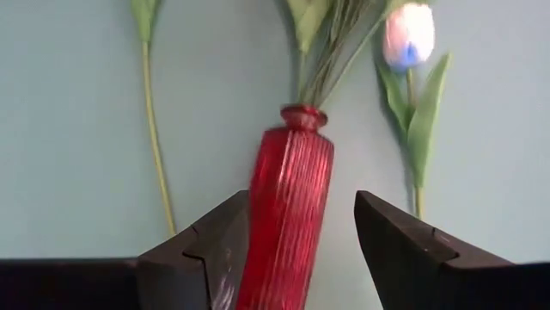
How far must the jaws travel forward to reach the level of the thin stem at pixel 168,213? Round it.
=> approximately 9 cm
I need the distance between the fingertips and the red vase at pixel 290,179. Round it.
=> approximately 5 cm
Project the fingertip-to-broad leaf at pixel 418,139 vector onto the approach axis: how long is it? Round it.
=> approximately 11 cm
For alignment with the thin stem at pixel 168,213, what lateral step should the arm take? Round it.
=> left 10 cm
